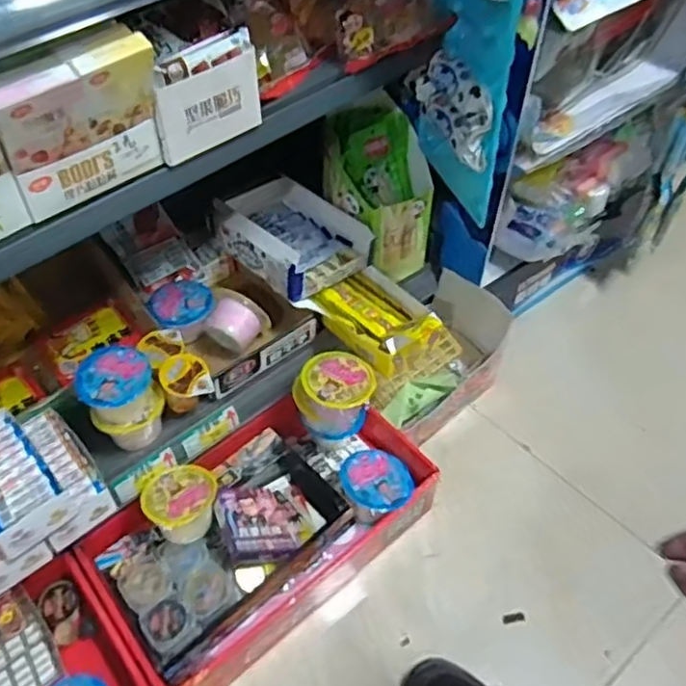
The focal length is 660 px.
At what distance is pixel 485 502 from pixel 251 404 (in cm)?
37.8

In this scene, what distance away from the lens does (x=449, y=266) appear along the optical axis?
1119mm

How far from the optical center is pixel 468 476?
1067 mm

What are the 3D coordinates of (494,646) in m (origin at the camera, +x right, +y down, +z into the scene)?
(0.185, 0.386, 0.928)

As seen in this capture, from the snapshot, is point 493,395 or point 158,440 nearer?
point 158,440

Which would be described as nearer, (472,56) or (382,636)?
(472,56)

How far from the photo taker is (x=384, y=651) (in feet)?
2.975

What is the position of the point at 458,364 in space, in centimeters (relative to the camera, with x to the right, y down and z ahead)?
(18.5, 3.2, 116.8)

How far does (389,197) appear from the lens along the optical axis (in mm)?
1033

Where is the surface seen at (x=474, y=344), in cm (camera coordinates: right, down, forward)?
(21.0, -0.2, 115.8)

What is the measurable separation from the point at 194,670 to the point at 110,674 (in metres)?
0.127

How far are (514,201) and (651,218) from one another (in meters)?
0.306

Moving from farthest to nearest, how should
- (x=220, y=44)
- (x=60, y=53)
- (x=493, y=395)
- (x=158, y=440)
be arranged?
(x=493, y=395), (x=158, y=440), (x=220, y=44), (x=60, y=53)

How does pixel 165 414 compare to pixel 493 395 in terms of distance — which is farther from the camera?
pixel 493 395

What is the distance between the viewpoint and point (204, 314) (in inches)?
37.00

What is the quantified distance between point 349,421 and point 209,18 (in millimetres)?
582

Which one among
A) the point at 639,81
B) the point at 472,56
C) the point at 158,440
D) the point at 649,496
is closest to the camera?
the point at 472,56

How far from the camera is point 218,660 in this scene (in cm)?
79.9

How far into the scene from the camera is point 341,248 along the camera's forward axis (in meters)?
1.031

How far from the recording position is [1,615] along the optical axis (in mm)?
774

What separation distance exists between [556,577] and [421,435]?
25.6 centimetres

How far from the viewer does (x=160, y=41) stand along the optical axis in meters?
0.605

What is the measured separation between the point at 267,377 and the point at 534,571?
1.476 feet
